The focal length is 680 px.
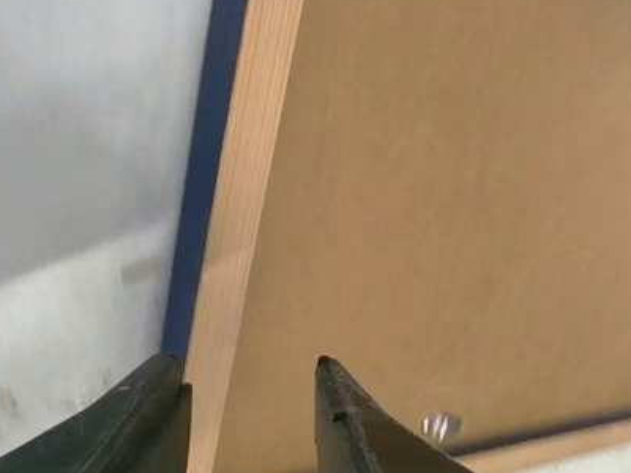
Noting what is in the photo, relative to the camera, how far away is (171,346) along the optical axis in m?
0.196

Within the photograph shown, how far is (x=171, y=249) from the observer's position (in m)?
0.191

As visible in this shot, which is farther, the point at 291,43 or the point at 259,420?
the point at 259,420

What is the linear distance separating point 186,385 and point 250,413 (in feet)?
0.274

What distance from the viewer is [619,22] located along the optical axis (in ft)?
0.839

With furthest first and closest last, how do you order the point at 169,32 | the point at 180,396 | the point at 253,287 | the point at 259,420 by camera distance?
the point at 259,420 > the point at 253,287 > the point at 169,32 > the point at 180,396

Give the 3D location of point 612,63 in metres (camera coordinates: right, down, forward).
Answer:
(0.109, -0.063, 0.264)

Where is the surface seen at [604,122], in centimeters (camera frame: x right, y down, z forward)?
(11.1, -4.3, 27.4)

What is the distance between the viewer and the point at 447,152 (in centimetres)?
23.5

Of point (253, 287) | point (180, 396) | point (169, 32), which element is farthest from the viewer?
point (253, 287)

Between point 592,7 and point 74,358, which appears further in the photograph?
point 592,7

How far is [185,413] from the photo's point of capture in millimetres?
141

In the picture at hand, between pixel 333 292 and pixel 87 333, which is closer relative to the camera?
pixel 87 333

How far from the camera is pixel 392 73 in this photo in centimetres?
21.2

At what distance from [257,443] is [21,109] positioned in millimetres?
135

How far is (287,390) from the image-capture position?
23.1cm

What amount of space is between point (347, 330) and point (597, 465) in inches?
8.84

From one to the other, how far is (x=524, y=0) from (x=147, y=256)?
0.145 meters

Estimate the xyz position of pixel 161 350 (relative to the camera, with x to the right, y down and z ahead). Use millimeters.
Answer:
(-46, 34, 200)

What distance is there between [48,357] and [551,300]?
0.691 ft

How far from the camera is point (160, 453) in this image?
0.112 m

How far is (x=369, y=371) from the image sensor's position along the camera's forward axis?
250mm

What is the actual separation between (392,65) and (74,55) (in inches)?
3.72
